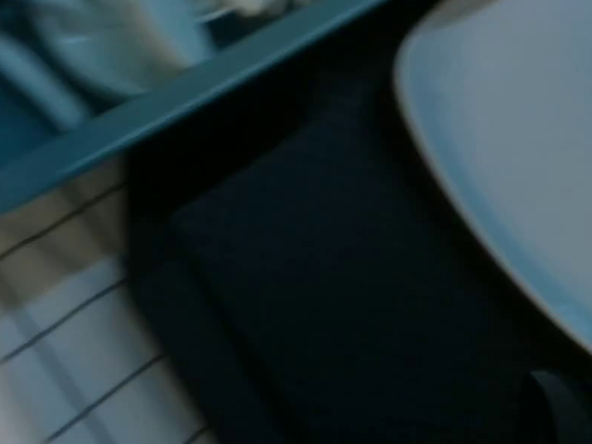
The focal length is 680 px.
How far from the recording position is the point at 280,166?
1.092ft

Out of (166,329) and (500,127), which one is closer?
(166,329)

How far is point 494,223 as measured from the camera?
1.146 ft

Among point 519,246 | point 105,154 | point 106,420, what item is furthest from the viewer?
point 519,246

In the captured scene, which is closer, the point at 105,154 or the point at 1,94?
the point at 105,154

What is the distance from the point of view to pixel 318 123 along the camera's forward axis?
342 mm

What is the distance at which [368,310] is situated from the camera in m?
0.331

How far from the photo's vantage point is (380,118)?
351mm

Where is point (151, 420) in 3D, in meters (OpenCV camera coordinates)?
(-0.064, 0.089, 0.302)

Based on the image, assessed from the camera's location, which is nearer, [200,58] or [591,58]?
[200,58]

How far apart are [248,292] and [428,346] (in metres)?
0.095

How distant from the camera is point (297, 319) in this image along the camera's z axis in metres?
0.322

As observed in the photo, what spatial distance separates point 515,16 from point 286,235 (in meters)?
0.182

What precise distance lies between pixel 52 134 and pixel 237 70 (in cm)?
11.1

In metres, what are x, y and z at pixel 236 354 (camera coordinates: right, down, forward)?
(-0.027, 0.061, 0.308)

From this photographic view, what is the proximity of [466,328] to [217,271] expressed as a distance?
0.130 m

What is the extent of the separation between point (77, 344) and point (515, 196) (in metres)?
0.231

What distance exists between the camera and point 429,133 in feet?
1.147

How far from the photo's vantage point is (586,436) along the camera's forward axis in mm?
92

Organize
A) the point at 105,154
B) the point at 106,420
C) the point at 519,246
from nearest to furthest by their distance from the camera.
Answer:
the point at 105,154 → the point at 106,420 → the point at 519,246

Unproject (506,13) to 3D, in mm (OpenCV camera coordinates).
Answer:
(117, -115, 376)

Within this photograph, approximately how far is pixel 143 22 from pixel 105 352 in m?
0.149

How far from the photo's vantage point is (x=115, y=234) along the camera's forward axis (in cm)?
31.4
